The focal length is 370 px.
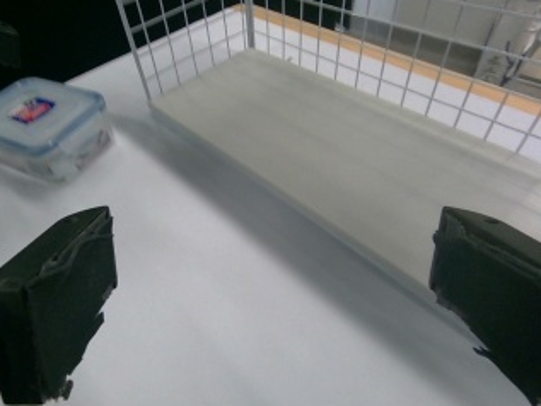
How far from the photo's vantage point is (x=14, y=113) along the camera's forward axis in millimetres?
324

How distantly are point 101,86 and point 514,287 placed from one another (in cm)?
47.1

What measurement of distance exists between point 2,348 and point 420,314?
0.758 ft

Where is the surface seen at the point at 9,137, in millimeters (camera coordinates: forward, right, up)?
(301, -225, 57)

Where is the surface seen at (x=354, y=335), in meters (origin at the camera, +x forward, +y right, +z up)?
(0.232, 0.051, -0.081)

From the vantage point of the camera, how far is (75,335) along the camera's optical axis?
7.1cm

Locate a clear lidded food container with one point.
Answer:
[36,127]

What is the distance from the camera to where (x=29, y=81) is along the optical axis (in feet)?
1.186

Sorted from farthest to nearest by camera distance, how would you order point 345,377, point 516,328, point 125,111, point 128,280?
1. point 125,111
2. point 128,280
3. point 345,377
4. point 516,328

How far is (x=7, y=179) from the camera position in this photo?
33.5 cm

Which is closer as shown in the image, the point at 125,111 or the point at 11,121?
the point at 11,121

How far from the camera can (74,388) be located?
0.214 meters

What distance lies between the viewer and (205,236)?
0.286 metres

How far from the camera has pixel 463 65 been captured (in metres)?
1.459

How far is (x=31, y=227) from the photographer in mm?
297

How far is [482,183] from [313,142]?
133 mm

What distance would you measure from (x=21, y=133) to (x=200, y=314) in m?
0.224

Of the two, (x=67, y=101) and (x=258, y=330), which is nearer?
(x=258, y=330)
